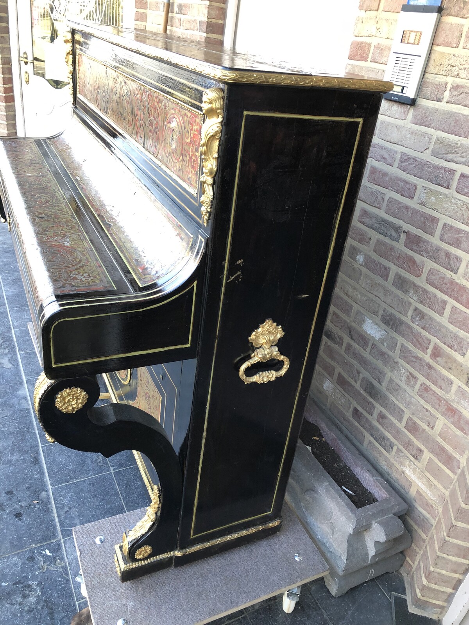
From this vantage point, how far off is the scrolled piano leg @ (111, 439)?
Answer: 6.2 feet
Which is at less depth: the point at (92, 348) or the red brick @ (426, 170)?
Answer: the point at (92, 348)
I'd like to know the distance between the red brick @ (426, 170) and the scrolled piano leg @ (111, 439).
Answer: 4.0 feet
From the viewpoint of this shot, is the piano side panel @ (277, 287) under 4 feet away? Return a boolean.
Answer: false
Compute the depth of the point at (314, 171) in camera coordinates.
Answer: 5.6 feet
